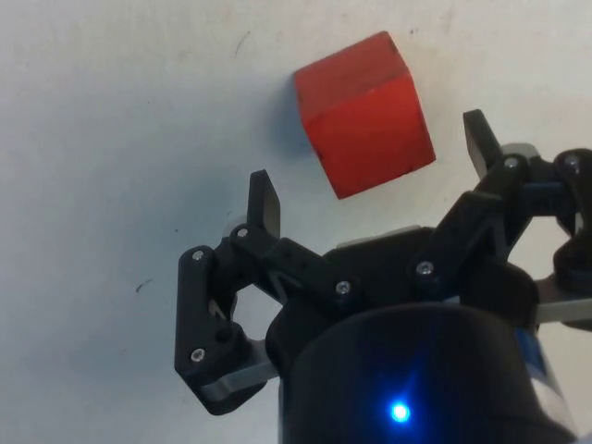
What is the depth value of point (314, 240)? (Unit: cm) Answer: 35.1
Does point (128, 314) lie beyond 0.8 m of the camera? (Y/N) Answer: N
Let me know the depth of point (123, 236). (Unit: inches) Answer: 13.4
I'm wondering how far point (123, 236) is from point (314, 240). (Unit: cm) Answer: 11.6
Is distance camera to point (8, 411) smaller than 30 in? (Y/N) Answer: Y
